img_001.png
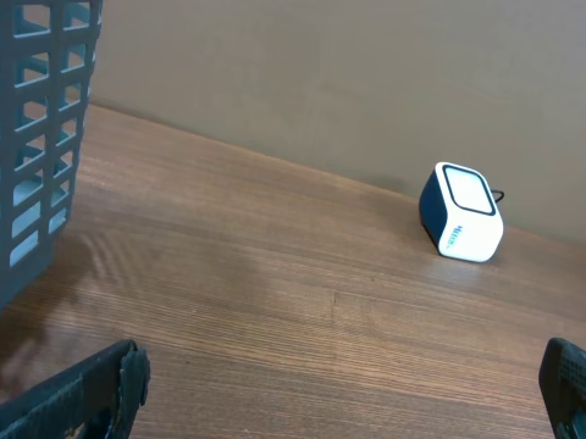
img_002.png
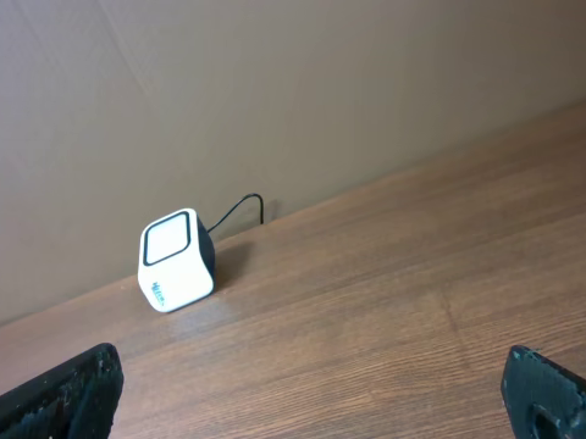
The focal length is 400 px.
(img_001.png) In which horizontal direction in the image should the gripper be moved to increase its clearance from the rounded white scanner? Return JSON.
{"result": "left"}
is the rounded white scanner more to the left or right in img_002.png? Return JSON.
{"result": "left"}
